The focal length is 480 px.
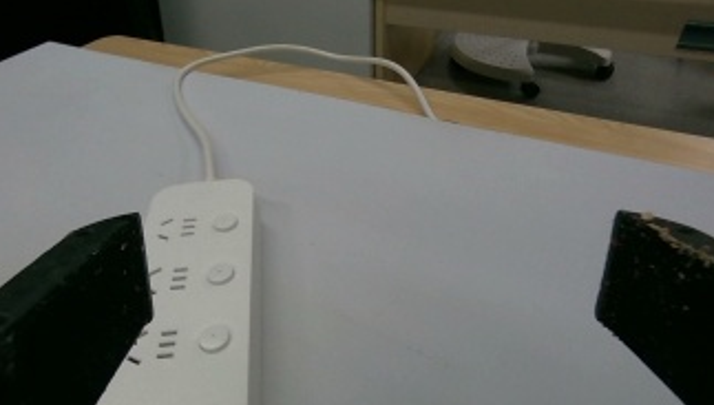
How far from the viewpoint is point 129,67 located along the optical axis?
22.17 inches

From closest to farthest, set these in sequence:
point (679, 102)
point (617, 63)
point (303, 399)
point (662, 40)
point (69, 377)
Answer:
1. point (69, 377)
2. point (303, 399)
3. point (662, 40)
4. point (679, 102)
5. point (617, 63)

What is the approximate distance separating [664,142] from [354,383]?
36.1 centimetres

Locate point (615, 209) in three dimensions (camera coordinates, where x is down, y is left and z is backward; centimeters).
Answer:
(0.5, -17.5, -33.6)

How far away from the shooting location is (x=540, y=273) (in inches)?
11.43

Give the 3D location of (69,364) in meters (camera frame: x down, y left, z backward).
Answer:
(0.023, 0.042, -0.066)

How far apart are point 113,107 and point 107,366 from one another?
1.548 ft

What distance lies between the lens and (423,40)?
5.797ft

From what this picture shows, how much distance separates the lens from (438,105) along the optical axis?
493mm

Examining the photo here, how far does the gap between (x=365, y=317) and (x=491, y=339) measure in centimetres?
6.7

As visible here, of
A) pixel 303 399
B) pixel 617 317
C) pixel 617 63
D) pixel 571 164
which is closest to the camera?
pixel 617 317

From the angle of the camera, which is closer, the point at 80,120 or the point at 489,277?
the point at 489,277

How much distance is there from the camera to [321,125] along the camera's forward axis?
434 mm

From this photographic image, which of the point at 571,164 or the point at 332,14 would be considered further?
the point at 332,14

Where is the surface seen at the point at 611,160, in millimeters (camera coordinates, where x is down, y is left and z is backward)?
(-32, -194, -379)

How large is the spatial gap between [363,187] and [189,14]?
1415mm

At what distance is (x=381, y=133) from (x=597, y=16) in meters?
1.08

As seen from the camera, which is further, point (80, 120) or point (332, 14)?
point (332, 14)

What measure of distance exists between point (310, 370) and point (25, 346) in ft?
0.64

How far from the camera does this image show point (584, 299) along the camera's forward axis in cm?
27.4

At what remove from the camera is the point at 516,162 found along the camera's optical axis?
0.38 meters

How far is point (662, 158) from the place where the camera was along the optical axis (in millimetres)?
416

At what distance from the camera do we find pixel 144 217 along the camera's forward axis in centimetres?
33.5
